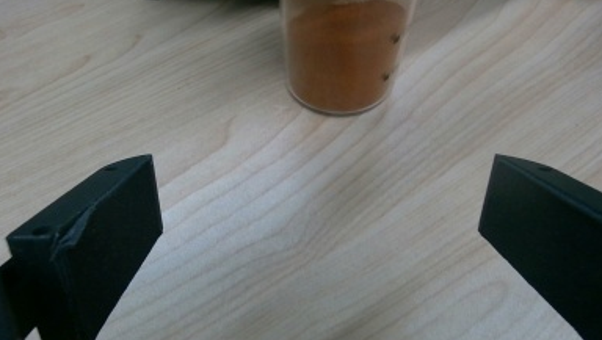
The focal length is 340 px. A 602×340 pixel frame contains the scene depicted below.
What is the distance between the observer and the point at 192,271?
166 mm

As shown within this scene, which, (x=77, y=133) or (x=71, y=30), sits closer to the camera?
(x=77, y=133)

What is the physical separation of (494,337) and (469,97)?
139 mm

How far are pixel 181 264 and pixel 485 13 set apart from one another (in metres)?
0.279

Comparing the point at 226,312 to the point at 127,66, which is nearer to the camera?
the point at 226,312

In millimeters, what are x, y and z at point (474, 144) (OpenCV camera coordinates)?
(101, -15, 201)

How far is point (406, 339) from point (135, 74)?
9.17 inches

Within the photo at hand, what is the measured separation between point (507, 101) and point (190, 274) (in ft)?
0.702

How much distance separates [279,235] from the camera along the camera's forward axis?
0.571 feet

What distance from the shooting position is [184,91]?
227 mm

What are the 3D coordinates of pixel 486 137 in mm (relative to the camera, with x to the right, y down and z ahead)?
(110, -20, 204)

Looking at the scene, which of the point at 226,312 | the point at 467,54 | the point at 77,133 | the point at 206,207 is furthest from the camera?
the point at 467,54

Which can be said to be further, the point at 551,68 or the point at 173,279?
the point at 551,68

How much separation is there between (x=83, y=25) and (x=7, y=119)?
0.319ft

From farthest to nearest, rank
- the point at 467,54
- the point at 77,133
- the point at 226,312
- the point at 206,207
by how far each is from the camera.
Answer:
the point at 467,54, the point at 77,133, the point at 206,207, the point at 226,312

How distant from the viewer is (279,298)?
0.520ft

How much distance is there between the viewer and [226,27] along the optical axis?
0.262 m

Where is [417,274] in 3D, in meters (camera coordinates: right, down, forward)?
(0.056, 0.050, 0.164)

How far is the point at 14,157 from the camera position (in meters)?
0.203

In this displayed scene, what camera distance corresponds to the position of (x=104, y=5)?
0.280 metres

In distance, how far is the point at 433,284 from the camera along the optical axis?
16.2cm

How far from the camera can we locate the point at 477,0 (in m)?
0.271

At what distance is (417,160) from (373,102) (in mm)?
46
